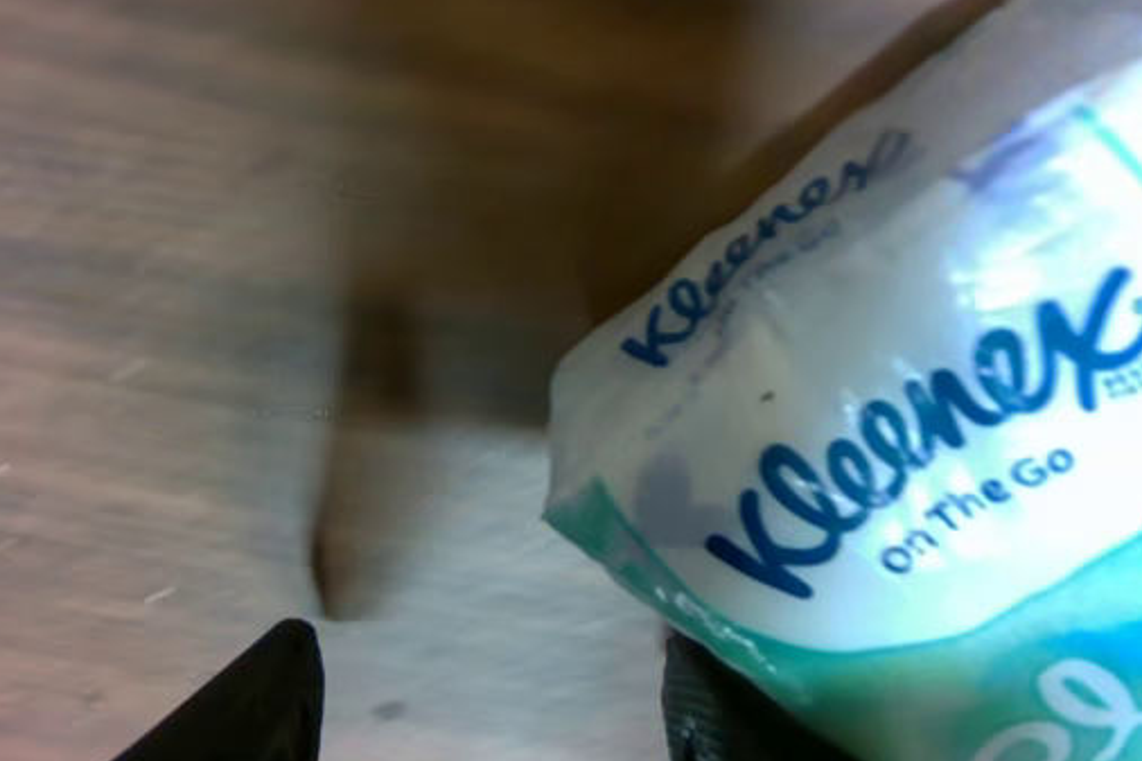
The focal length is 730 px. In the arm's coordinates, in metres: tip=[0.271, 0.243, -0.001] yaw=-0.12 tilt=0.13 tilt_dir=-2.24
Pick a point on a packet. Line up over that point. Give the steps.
Packet: at (890, 425)
Spot straight below the gripper: (501, 618)
Offset right in the image ≈ 0.032 m
Offset up in the image ≈ 0.047 m
Image right, in the arm's axes = (cos(yaw), sin(yaw)) = (cos(-0.12), sin(-0.12)) = (0.993, -0.120)
Image up, in the arm's axes = (-sin(yaw), cos(yaw)) = (0.120, 0.993)
Move = offset right × image right + offset up × image up = 0.032 × (0.993, -0.120) + 0.047 × (0.120, 0.993) = (0.037, 0.043) m
Target = tip + move = (0.271, 0.243) + (0.037, 0.043) = (0.308, 0.286) m
Distance to move = √(0.037² + 0.043²) = 0.057 m
Lined up already (within 0.02 m)? 0.057 ≥ 0.02, so no
